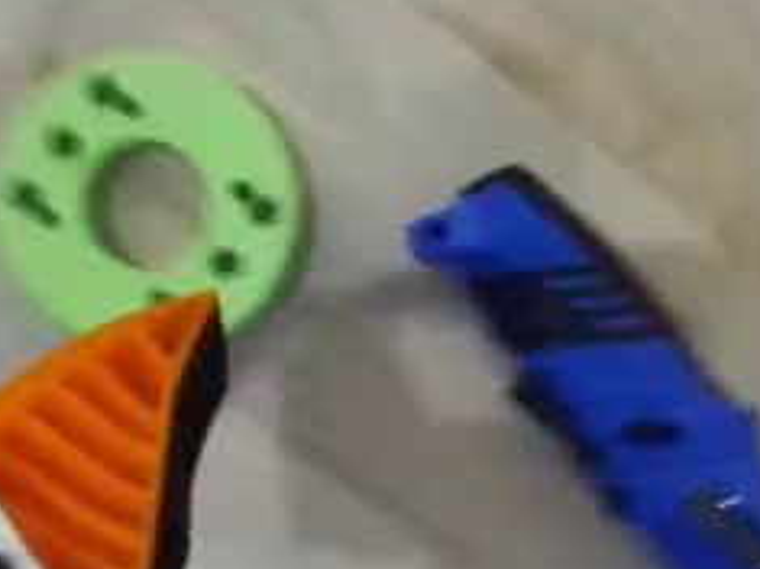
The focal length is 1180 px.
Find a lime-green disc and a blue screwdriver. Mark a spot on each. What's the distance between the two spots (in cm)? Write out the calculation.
Lime-green disc: pixel (147, 192), depth ≈ 36.6 cm
Blue screwdriver: pixel (671, 480), depth ≈ 34.4 cm
Offset across the image ≈ 18.0 cm
Depth offset = 36.6 − 34.4 = 2.2 cm
Straight-line distance = √(offset across the image² + depth offset²) = √(18.0² + 2.2²) = 18.1 cm
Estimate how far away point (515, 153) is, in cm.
38.0
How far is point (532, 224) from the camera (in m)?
0.346
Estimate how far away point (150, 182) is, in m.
0.366
